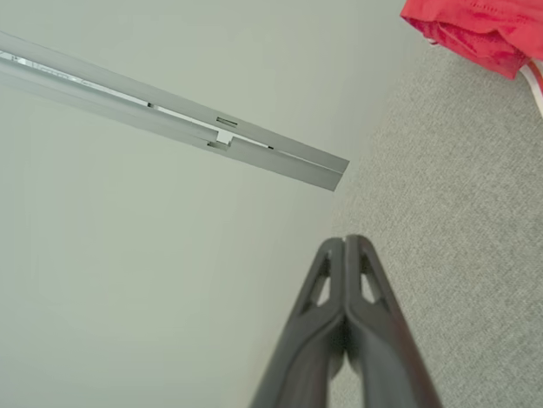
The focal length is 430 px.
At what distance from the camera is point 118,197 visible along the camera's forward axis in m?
0.867

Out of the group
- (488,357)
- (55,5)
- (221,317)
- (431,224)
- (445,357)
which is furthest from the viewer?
(221,317)

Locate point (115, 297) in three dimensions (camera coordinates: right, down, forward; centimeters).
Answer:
(-34.5, 20.8, 100.3)

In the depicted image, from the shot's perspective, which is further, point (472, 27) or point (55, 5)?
point (55, 5)

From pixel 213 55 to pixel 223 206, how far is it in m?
0.292

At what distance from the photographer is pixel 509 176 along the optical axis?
20.2 centimetres

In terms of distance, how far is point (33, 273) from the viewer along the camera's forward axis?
0.972m

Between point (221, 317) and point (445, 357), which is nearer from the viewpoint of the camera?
point (445, 357)

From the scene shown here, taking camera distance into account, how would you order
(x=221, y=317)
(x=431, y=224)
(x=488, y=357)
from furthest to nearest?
1. (x=221, y=317)
2. (x=431, y=224)
3. (x=488, y=357)

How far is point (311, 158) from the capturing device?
2.671 feet

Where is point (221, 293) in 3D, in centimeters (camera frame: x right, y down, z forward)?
(-11.2, 20.5, 99.7)

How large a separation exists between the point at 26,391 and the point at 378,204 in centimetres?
121.5

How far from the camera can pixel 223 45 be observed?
70.8cm

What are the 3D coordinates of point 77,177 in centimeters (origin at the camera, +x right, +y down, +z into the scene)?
(-35.6, -4.8, 84.8)

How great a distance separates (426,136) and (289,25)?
0.464 m

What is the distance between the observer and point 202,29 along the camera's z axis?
0.697 metres

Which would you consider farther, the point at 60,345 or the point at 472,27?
the point at 60,345

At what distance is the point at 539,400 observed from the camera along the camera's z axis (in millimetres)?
153

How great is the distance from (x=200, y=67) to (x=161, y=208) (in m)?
0.294

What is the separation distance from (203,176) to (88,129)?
0.691 ft

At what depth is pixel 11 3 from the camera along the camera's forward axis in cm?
68.9

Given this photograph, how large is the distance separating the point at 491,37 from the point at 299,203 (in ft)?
2.223

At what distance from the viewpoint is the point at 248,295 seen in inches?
39.33
